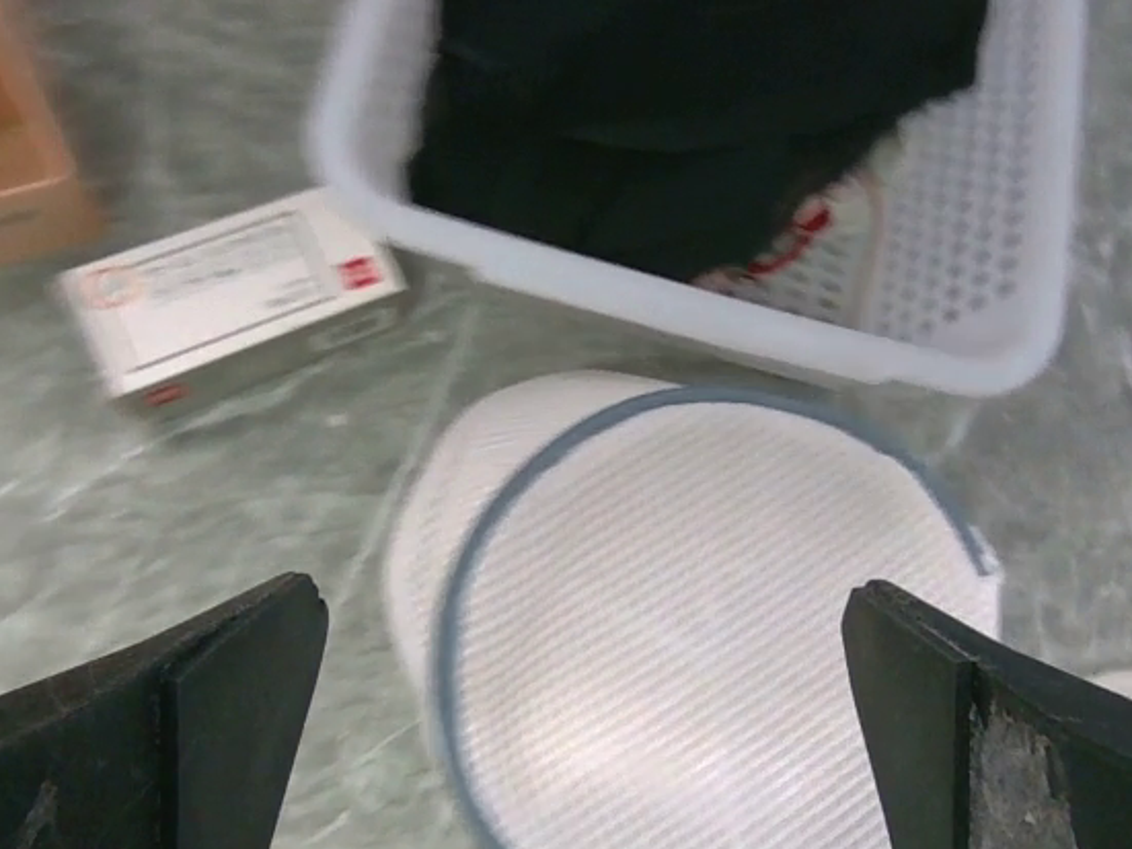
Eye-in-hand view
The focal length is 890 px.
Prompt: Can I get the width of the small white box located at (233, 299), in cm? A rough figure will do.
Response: Around 6 cm, I'd say.

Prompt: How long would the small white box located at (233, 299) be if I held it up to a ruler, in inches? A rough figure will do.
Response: I'd guess 4 in.

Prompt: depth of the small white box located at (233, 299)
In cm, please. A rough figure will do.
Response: It's roughly 33 cm from the lens.

